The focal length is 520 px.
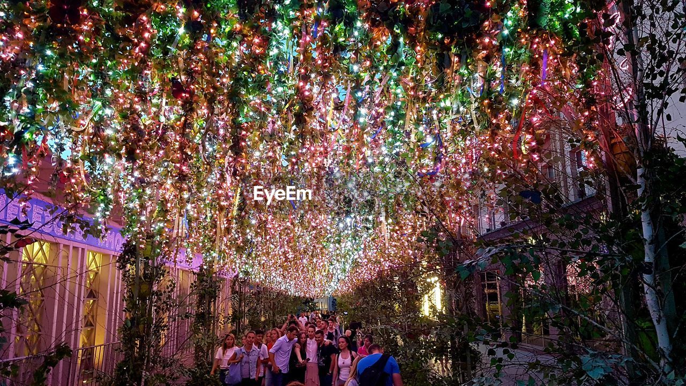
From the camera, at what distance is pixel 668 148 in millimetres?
3324

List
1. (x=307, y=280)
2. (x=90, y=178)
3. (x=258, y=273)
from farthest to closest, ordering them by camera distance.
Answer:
(x=307, y=280)
(x=258, y=273)
(x=90, y=178)

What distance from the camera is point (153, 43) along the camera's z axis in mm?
3617

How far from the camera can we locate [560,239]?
11.0 feet

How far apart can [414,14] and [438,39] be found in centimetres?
21

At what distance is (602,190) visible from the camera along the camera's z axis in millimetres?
3623

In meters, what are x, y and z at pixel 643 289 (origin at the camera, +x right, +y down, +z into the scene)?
(1.87, 0.60, 3.22)

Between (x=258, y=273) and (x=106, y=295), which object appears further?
(x=258, y=273)

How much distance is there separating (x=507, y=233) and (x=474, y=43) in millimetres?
12628

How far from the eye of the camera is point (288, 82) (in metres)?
4.32

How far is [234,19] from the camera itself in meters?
3.31

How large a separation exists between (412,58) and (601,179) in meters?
1.61

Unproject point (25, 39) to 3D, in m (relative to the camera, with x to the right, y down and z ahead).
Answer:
(-1.88, -0.91, 3.08)

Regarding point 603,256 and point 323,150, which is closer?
point 603,256

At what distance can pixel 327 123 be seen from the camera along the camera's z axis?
4402 mm

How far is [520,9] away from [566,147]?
243 inches

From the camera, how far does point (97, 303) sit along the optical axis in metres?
10.3

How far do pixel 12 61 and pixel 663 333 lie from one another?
410cm

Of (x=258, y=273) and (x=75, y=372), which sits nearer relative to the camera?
(x=75, y=372)

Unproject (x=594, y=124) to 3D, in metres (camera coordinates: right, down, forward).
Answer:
(1.69, -0.46, 3.49)

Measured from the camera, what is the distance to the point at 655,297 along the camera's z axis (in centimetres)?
285

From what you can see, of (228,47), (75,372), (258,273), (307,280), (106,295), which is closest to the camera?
(228,47)

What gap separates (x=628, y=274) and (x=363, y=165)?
7.10 meters
